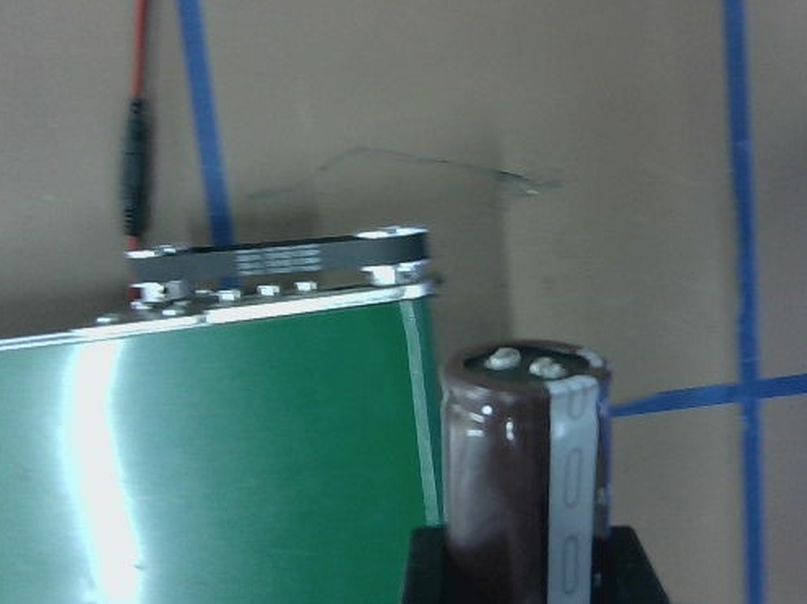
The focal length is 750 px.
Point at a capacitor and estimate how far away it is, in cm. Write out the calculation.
Location: (523, 401)
Edge pixels: (447, 501), (608, 501)
Apparent size = 608 − 447 = 161 px
Real size ≈ 3.0 cm
Depth = focal length × real size / apparent size = 750 × 3.0 / 161 = 14.0 cm
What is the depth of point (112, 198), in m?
0.331
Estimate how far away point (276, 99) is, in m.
0.326
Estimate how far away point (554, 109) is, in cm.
33.0
